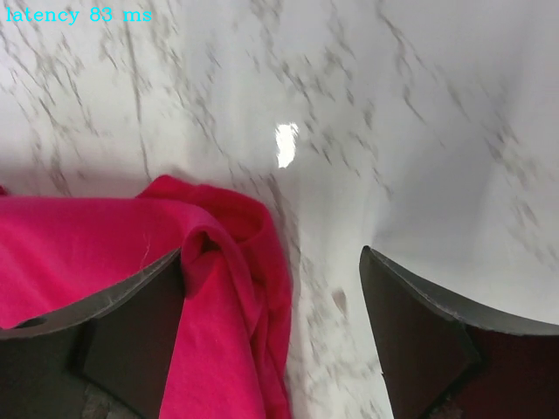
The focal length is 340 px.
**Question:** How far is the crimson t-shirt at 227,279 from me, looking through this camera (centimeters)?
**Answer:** 14.9cm from the camera.

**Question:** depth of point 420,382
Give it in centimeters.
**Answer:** 8.8cm or so.

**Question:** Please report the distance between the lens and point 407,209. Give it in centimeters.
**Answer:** I'd say 14.6cm.

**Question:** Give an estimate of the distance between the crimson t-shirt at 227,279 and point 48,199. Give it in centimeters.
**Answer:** Close to 11.0cm.

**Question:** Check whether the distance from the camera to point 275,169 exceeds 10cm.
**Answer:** Yep

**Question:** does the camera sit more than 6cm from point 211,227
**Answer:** Yep

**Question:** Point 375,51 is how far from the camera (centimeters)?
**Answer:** Around 13.0cm.

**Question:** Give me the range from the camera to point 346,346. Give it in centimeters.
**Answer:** Around 18.2cm.

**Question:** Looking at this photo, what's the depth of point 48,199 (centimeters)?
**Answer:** About 17.9cm from the camera.

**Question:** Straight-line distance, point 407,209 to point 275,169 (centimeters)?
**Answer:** Approximately 6.1cm.

